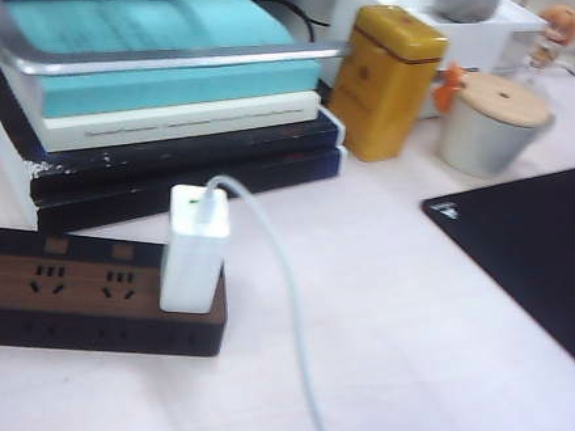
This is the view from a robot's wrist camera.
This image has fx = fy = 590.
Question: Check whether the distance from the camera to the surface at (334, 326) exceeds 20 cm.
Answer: Yes

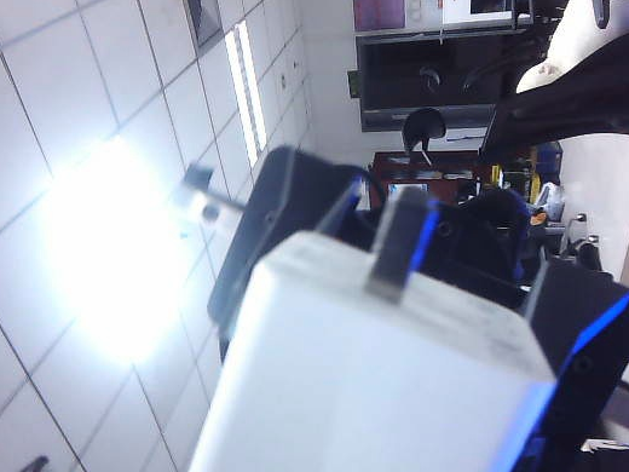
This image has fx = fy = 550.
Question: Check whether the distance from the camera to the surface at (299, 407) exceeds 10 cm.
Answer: No

